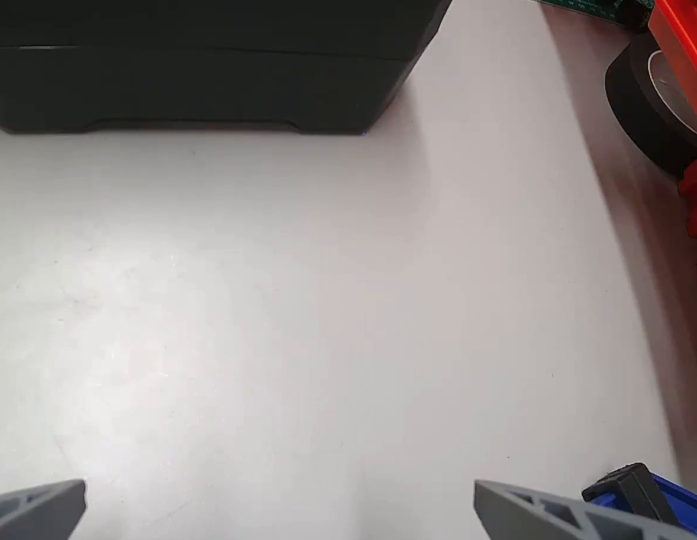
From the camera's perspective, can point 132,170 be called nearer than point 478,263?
Yes

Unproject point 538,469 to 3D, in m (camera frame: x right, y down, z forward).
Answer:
(0.086, 0.088, 0.253)

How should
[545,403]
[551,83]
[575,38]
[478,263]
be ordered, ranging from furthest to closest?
[575,38] > [551,83] > [478,263] > [545,403]

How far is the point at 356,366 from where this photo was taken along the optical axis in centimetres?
24.8

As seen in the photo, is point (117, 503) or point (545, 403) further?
point (545, 403)

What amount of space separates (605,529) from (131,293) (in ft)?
0.646

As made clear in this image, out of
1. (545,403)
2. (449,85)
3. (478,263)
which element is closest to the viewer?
(545,403)

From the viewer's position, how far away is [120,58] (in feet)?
0.733

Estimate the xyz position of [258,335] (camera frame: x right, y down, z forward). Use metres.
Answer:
(-0.037, 0.027, 0.239)

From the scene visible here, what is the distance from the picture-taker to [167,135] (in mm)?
271

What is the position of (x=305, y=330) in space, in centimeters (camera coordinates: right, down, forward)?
(-1.8, 2.5, 24.7)

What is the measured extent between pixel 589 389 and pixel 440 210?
0.377ft

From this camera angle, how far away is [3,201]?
0.754 ft

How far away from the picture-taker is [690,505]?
0.800 feet

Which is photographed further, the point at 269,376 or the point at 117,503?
the point at 269,376

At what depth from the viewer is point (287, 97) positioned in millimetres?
269

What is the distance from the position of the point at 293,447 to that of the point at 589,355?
161mm

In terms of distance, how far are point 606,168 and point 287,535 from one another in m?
0.287

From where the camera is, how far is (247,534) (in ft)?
0.661

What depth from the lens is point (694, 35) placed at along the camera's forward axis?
257mm

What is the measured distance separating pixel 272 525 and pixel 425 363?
0.325 feet

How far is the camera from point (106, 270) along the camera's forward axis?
0.231 m

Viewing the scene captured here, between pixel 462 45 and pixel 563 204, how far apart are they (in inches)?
4.72
